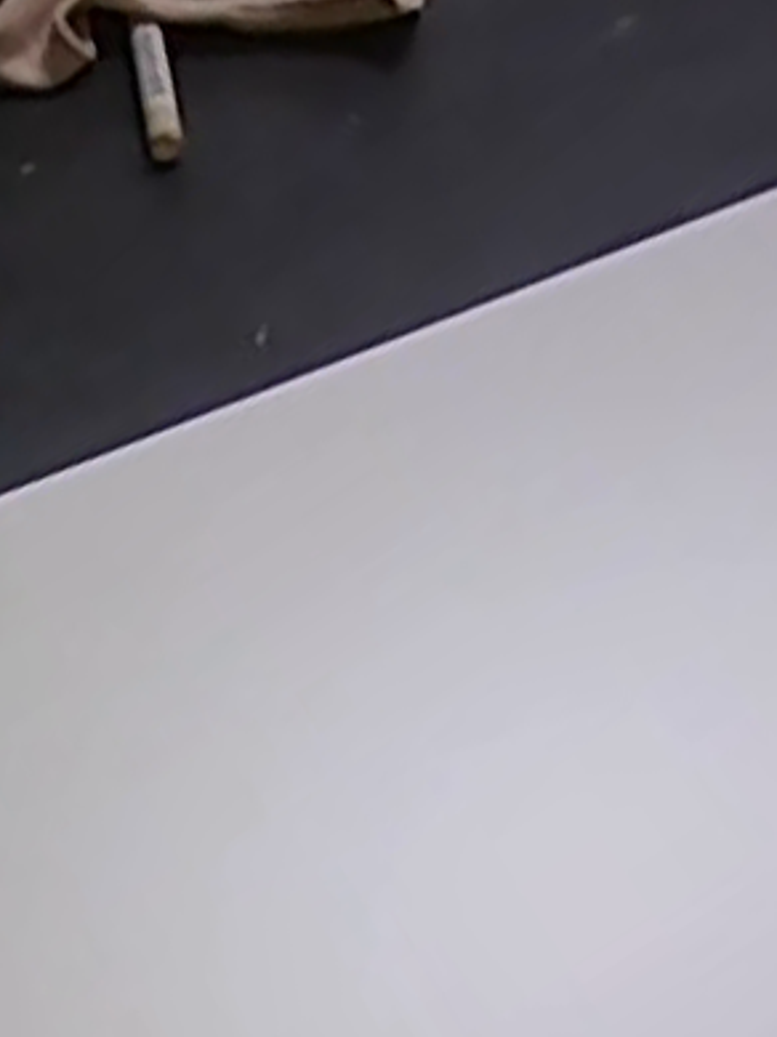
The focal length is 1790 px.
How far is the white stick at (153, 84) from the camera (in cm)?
66.5
